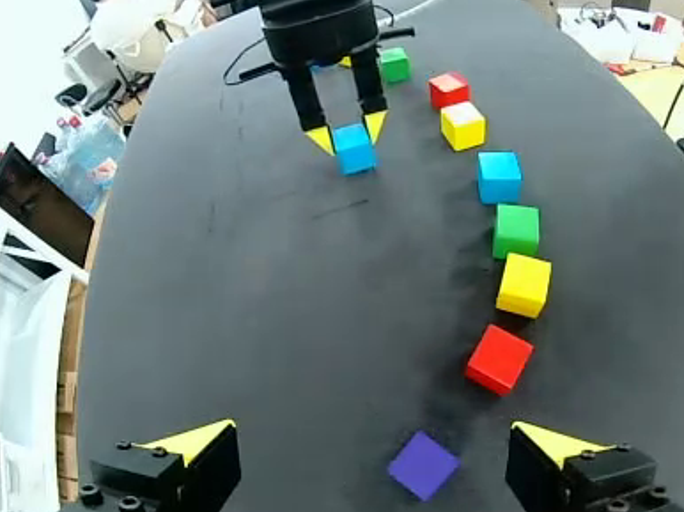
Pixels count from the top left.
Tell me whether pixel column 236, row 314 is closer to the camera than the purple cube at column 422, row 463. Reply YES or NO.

NO

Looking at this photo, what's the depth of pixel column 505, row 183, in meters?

about 0.264 meters

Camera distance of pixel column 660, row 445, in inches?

about 6.1 inches

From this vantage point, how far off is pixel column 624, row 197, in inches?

about 10.0 inches

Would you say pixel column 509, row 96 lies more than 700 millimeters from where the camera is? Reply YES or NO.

NO

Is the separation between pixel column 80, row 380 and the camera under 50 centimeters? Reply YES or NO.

YES

